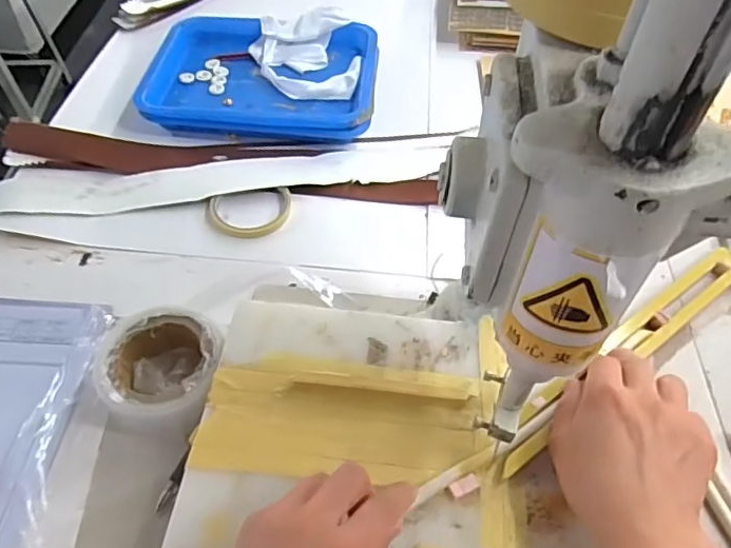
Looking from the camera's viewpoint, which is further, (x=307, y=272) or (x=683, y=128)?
(x=307, y=272)

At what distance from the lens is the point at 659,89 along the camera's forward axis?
0.190 meters

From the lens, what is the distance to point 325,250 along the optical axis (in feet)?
2.035

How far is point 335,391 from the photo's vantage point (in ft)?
1.456

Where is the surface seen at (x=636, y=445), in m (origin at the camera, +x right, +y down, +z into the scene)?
(0.160, 0.101, 0.354)

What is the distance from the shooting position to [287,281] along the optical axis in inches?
23.14

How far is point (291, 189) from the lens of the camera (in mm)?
644

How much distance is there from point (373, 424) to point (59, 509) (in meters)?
0.244

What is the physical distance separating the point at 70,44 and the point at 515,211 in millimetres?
2047

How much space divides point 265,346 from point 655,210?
328 mm

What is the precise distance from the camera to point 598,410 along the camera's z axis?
14.52 inches

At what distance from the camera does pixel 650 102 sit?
195mm

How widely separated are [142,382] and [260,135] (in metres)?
0.329

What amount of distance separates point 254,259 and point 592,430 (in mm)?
364

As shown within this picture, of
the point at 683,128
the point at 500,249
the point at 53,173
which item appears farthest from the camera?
the point at 53,173

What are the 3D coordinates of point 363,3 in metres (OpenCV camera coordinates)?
(-0.003, -0.417, 0.885)

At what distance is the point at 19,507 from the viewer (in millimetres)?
440

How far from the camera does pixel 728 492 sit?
40.8 cm

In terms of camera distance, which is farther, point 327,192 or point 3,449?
point 327,192

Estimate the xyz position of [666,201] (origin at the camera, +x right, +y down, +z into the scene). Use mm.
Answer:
(107, -26, 209)

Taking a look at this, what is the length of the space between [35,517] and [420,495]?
0.283m

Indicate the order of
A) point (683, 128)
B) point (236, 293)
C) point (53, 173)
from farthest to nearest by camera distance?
point (53, 173) → point (236, 293) → point (683, 128)

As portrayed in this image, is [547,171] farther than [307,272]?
No
